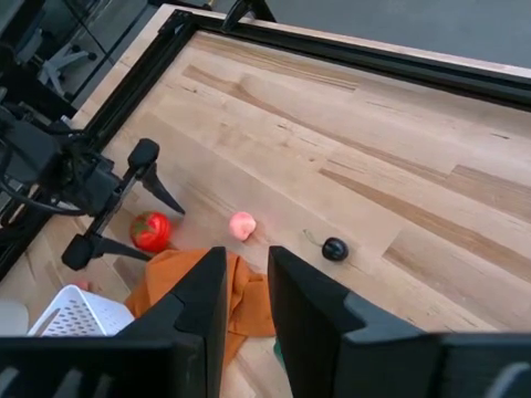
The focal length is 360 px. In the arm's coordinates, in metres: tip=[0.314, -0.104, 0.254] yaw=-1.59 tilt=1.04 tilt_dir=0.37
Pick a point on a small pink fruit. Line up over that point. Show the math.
Small pink fruit: at (243, 224)
Spot straight below the gripper: (400, 364)
Gap right in the image ≈ -0.127 m
Gap up in the image ≈ 0.156 m
Image right, in the arm's axes = (cos(yaw), sin(yaw)) = (cos(-1.59), sin(-1.59)) = (-0.019, -1.000)
Image up, in the arm's axes = (-sin(yaw), cos(yaw)) = (1.000, -0.019)
Move = gap right × image right + gap up × image up = -0.127 × (-0.019, -1.000) + 0.156 × (1.000, -0.019) = (0.158, 0.124) m
Target = tip + move = (0.314, -0.104) + (0.158, 0.124) = (0.472, 0.020) m
Length of the move = √(0.158² + 0.124²) = 0.201 m
Lined up before the move (within 0.02 m)? 0.201 ≥ 0.02, so no
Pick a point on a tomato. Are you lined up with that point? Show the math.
Tomato: at (149, 231)
Spot straight below the gripper: (400, 364)
Gap right in the image ≈ -0.248 m
Gap up in the image ≈ 0.168 m
Image right, in the arm's axes = (cos(yaw), sin(yaw)) = (cos(-1.59), sin(-1.59)) = (-0.019, -1.000)
Image up, in the arm's axes = (-sin(yaw), cos(yaw)) = (1.000, -0.019)
Move = gap right × image right + gap up × image up = -0.248 × (-0.019, -1.000) + 0.168 × (1.000, -0.019) = (0.173, 0.245) m
Target = tip + move = (0.314, -0.104) + (0.173, 0.245) = (0.487, 0.141) m
Length of the move = √(0.173² + 0.245²) = 0.300 m
Lined up (within 0.02 m)? 0.300 ≥ 0.02, so no
